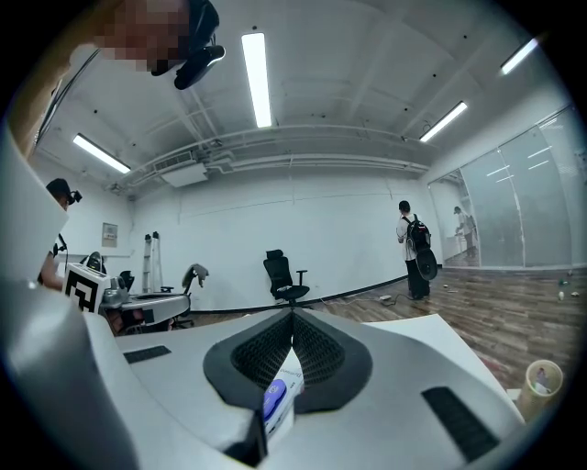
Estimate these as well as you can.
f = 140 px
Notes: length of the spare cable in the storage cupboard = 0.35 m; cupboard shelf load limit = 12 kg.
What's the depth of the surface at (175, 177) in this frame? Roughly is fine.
7 feet

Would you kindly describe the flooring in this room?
The floor has a brown wood-plank look.

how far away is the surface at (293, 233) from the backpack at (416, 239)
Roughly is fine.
7 feet

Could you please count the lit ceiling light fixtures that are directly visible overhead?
There are four lit light fixtures visible overhead.

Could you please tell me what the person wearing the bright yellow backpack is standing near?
The backpack is actually black, and the person wearing it is standing near the glass partition.

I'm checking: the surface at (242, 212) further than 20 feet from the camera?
no

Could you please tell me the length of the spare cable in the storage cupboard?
The spare cable is 0.35 m long.

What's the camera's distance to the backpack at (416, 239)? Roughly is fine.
5 feet

